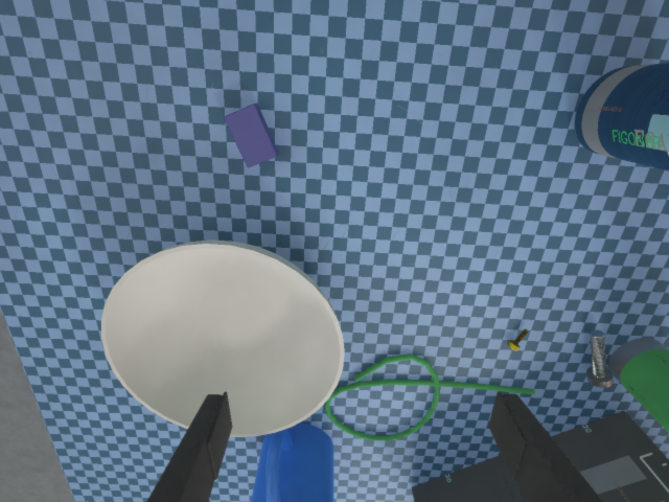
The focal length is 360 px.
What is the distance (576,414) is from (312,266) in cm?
30.0

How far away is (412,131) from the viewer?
0.783ft

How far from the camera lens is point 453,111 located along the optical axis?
0.234 meters

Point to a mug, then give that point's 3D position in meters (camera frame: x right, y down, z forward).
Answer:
(296, 466), at (-0.033, 0.188, 0.310)

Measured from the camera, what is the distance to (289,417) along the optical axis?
28.8 centimetres

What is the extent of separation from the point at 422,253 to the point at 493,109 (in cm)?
11.0

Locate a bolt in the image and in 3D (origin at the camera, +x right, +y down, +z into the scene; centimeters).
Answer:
[517,340], at (15.6, 7.6, 30.2)

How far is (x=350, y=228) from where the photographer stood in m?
0.267

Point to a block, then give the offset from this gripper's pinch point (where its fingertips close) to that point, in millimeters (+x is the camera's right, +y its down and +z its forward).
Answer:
[251,135], offset (-62, -126, 112)

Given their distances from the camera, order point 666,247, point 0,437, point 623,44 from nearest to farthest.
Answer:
point 623,44 < point 666,247 < point 0,437

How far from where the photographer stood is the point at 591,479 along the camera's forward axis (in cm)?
31.4

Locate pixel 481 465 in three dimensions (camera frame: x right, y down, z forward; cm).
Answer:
(15.3, 22.3, 37.1)

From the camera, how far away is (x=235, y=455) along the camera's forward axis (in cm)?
37.1

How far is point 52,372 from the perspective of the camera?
12.79 inches

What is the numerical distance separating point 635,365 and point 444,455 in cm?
19.4

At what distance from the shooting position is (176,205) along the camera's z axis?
0.260 m

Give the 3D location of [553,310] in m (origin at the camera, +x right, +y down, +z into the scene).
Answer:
(0.183, 0.049, 0.297)

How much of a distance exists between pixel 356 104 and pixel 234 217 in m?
0.117

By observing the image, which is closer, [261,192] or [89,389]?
[261,192]

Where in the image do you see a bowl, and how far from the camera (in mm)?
(224, 336), 303 mm

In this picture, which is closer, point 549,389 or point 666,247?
point 666,247
